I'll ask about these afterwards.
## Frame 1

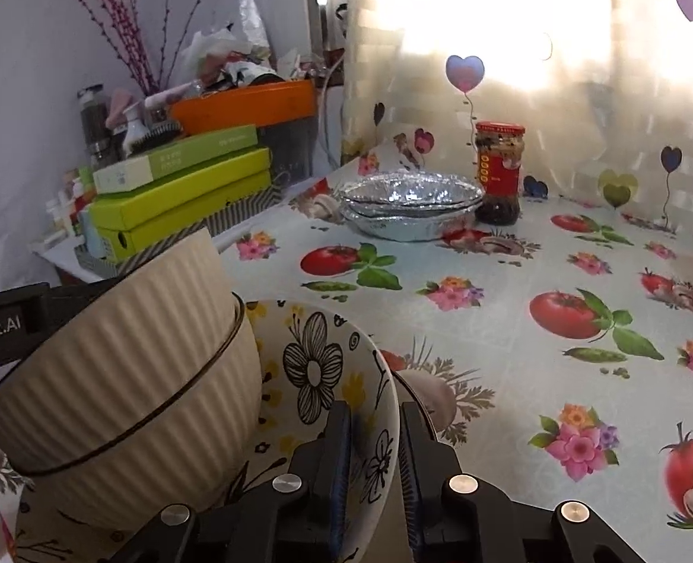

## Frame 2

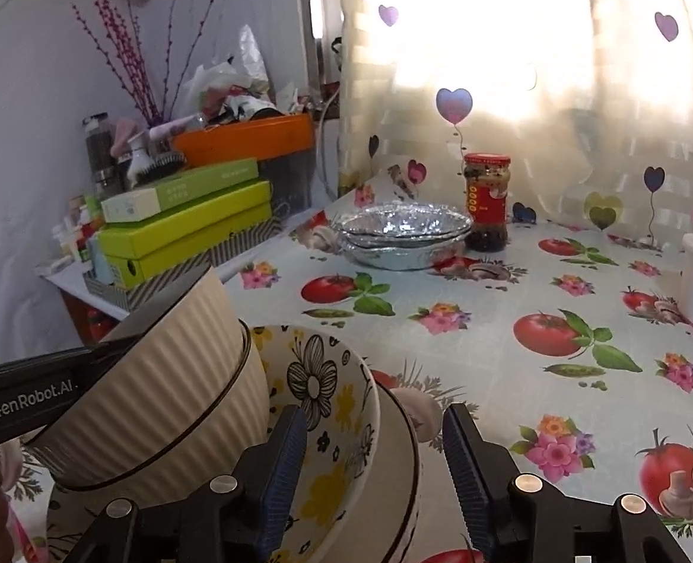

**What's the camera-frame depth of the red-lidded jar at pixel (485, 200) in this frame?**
Estimated at 46 cm.

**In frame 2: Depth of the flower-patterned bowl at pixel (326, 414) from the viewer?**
17 cm, roughly.

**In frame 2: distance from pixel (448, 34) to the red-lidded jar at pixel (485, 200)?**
About 34 cm apart.

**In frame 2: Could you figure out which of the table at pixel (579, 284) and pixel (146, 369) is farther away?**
The table at pixel (579, 284).

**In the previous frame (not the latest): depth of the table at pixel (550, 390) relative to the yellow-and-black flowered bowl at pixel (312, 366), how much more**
Close to 5 cm.

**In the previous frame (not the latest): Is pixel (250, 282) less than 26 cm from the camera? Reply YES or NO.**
NO

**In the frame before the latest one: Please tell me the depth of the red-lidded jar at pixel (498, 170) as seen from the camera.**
Somewhere near 42 cm.

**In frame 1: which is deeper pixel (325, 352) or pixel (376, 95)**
Pixel (376, 95) sits farther back.

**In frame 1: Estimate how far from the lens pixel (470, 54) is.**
Looks like 48 cm.

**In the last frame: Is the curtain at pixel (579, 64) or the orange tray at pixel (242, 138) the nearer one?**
The curtain is closer.

